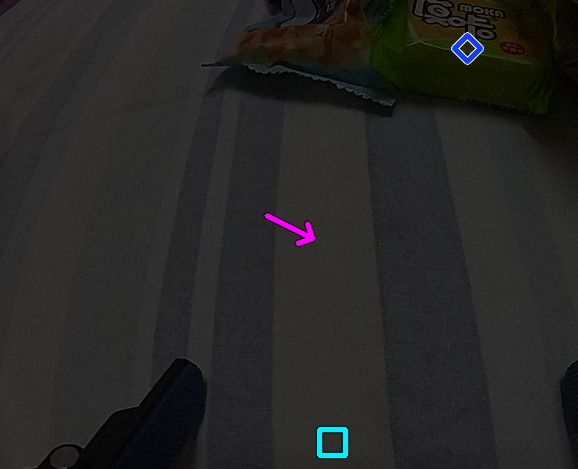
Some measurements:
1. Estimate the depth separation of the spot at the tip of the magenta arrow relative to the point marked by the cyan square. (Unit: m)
about 0.03 m
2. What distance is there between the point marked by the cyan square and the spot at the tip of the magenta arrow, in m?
about 0.06 m
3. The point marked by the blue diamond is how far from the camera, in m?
about 0.14 m
